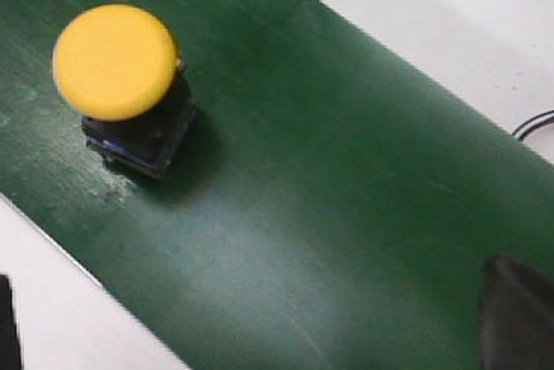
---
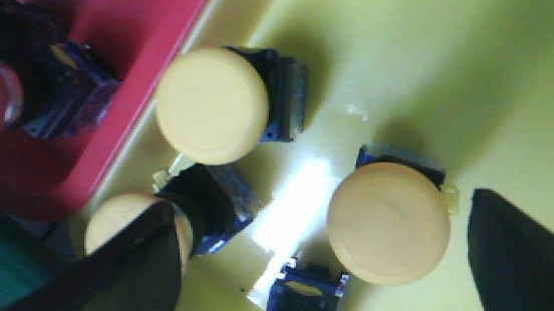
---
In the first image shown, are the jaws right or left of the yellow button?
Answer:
right
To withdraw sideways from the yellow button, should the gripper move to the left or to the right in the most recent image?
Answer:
left
